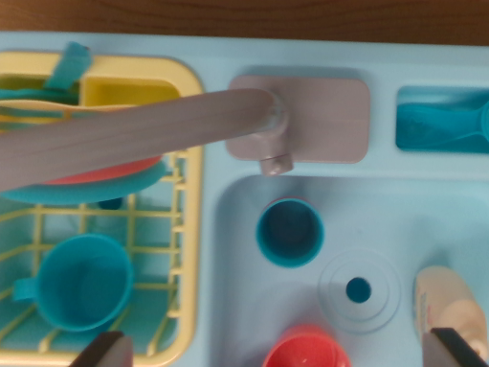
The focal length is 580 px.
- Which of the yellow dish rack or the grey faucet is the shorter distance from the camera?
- the grey faucet
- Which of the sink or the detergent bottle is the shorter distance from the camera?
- the detergent bottle
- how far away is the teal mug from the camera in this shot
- about 40.6 cm
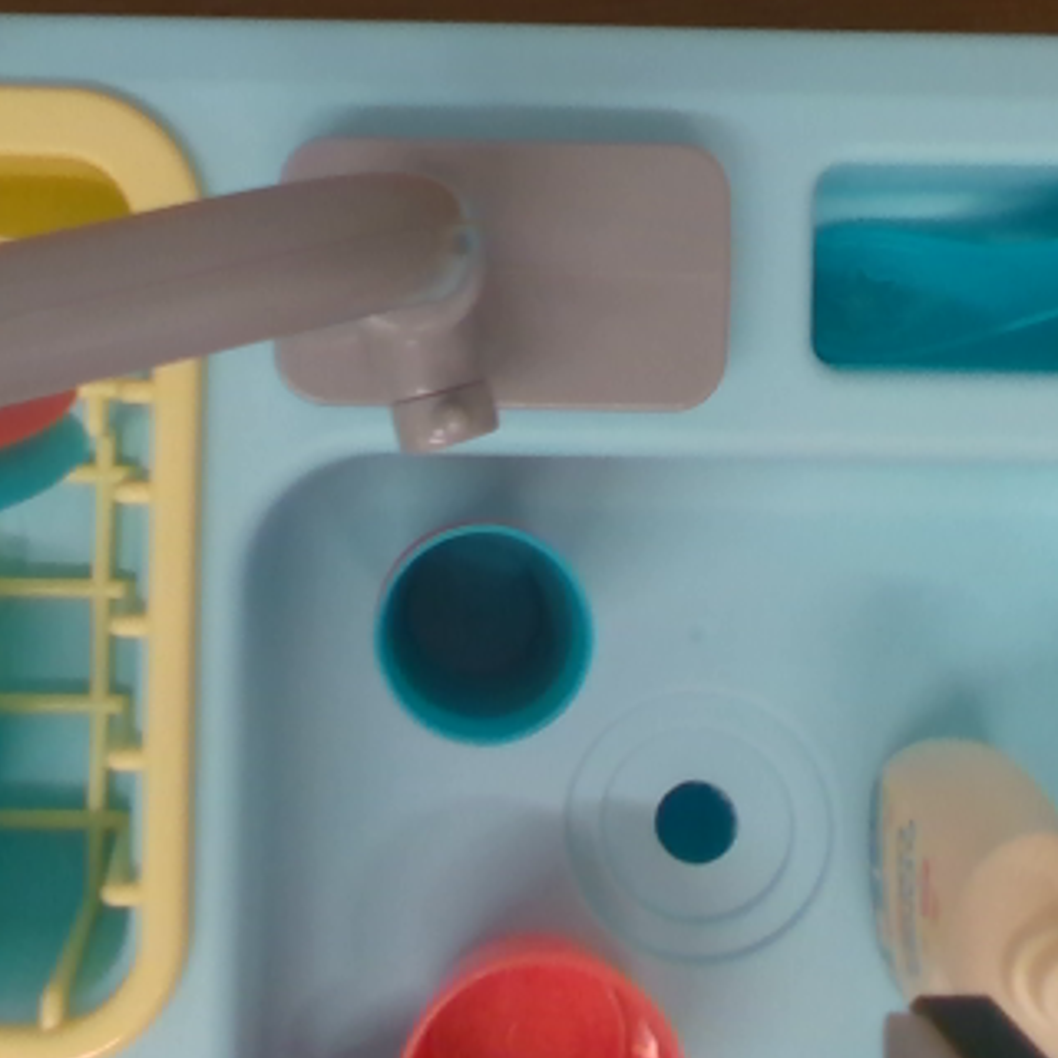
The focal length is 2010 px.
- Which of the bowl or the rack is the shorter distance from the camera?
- the rack
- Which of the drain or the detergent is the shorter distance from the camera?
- the detergent
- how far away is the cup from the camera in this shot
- about 43.1 cm
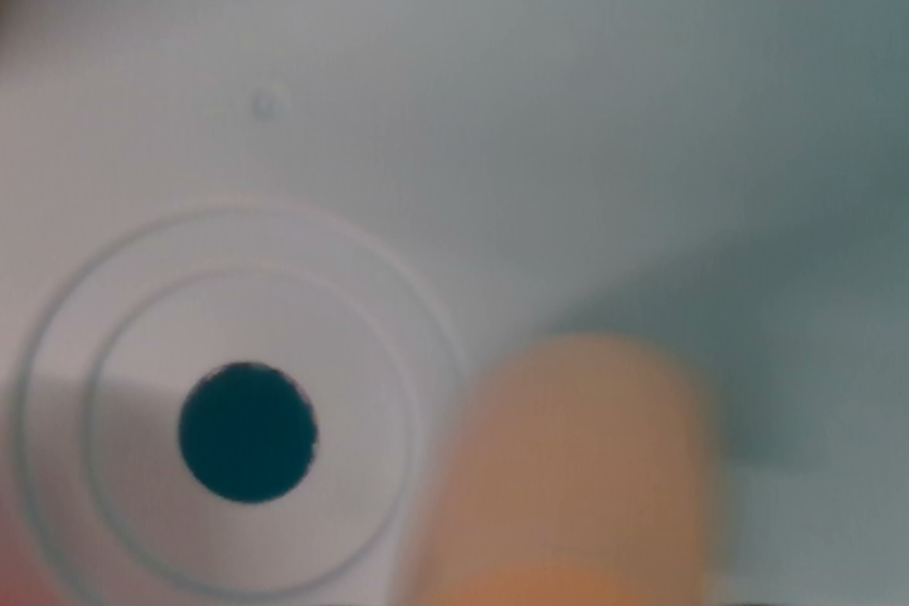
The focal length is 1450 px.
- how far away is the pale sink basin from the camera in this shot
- about 17.8 cm
